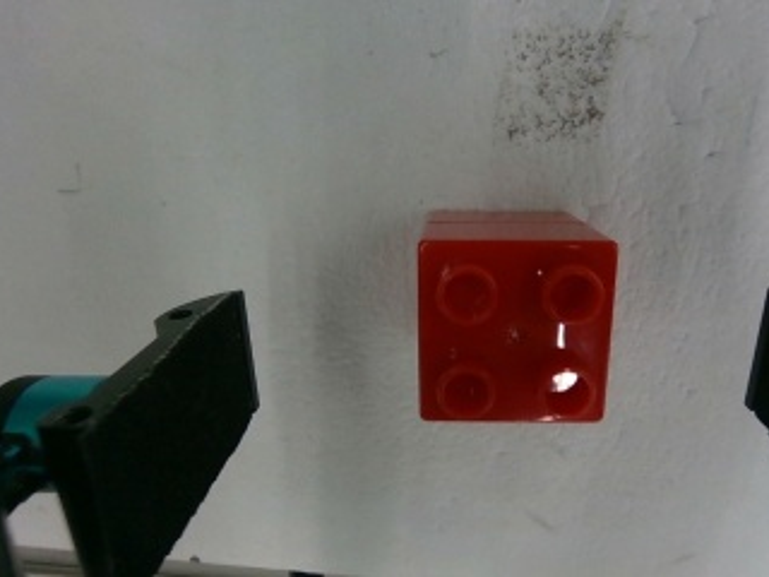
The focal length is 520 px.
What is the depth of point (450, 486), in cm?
13.7
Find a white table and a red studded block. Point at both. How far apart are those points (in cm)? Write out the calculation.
White table: pixel (179, 145), depth ≈ 11.5 cm
Red studded block: pixel (517, 320), depth ≈ 8.1 cm
Offset in the image plane ≈ 7.9 cm
Depth offset = 11.5 − 8.1 = 3.4 cm
Total distance = √(offset in the image plane² + depth offset²) = √(7.9² + 3.4²) = 8.6 cm
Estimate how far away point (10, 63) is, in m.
0.112
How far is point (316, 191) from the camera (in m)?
0.118
